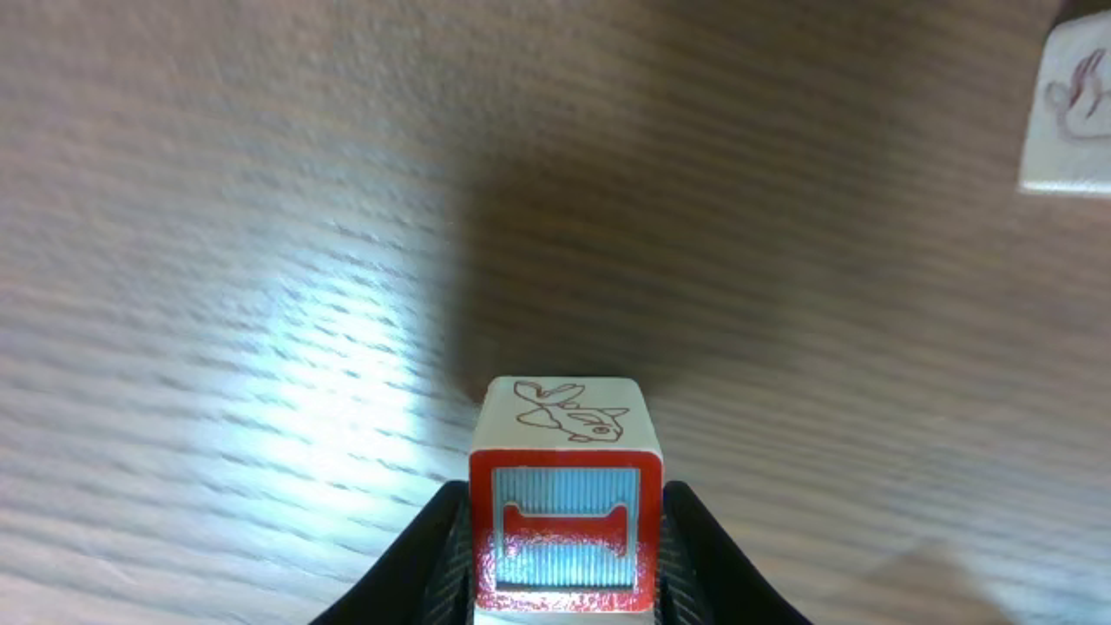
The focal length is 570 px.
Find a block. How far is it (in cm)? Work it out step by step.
Location: (565, 450)
Edges: (471, 494), (660, 494)
Size in the image = 660 - 471 = 189 px
Actual size ≈ 2.8 cm
Depth = focal length · actual size / size in the image = 570 · 2.8 / 189 = 8.4 cm
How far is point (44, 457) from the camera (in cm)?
11.0
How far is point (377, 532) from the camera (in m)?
0.120
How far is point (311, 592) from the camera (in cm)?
12.2
